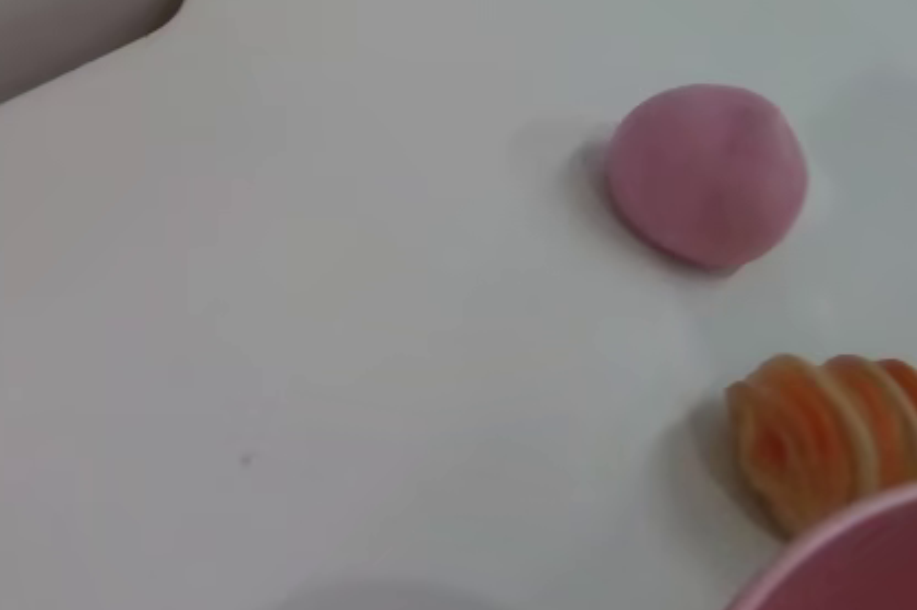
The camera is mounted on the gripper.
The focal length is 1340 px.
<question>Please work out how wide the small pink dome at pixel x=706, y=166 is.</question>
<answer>About 6.6 cm.</answer>
